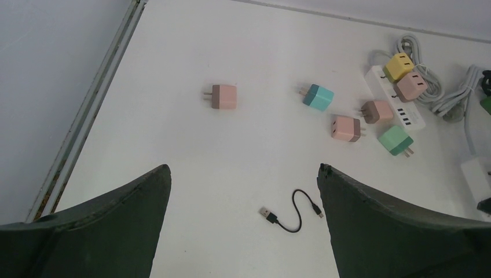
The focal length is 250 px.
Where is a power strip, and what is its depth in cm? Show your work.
Location: (410, 119)
Edges: (369, 71), (419, 129)
Size in the image = √((419 - 369)² + (129 - 71)²) = 77 px
Real size ≈ 15.5 cm
Distance = focal length × real size / size in the image = 250 × 15.5 / 77 = 50.3 cm
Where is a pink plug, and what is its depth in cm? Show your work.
Location: (224, 92)
Edges: (220, 84), (220, 108)
Size in the image = 108 - 84 = 24 px
Real size ≈ 4.5 cm
Distance = focal length × real size / size in the image = 250 × 4.5 / 24 = 46.9 cm
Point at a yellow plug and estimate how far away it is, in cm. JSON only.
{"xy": [399, 66], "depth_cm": 48.0}
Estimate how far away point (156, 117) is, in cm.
45.5
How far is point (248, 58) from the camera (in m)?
0.54
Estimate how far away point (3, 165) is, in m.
0.34
